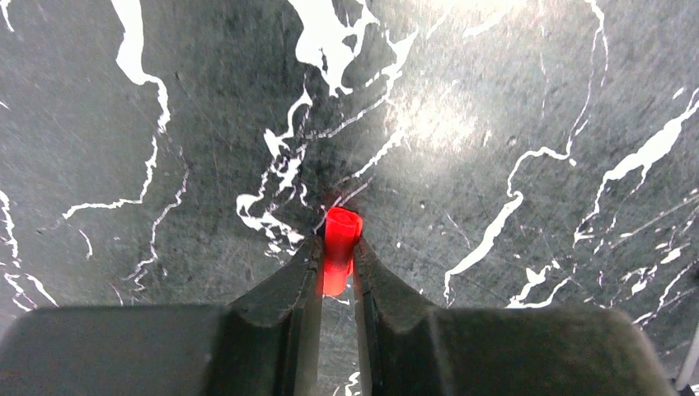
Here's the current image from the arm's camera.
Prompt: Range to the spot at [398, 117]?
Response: 117 mm

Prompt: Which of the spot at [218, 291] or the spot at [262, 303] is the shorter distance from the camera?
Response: The spot at [262, 303]

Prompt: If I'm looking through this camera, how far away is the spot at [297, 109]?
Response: 114 mm

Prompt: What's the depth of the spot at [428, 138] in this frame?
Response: 122 mm

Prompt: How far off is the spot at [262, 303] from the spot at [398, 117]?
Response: 73 mm

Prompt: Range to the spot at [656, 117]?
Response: 121 mm

